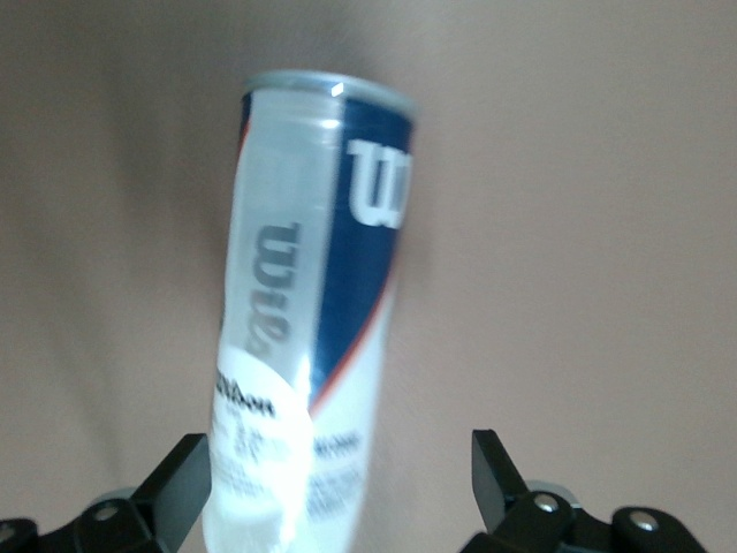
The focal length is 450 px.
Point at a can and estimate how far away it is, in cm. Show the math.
Position in the image: (312, 334)
Opposite edges: (223, 308), (387, 324)
Size in the image = √((387 - 223)² + (324 - 308)²) = 165 px
Real size ≈ 6.2 cm
Depth = focal length × real size / size in the image = 450 × 6.2 / 165 = 16.9 cm
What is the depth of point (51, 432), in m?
0.235
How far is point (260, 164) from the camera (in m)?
0.152
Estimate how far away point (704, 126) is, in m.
0.253
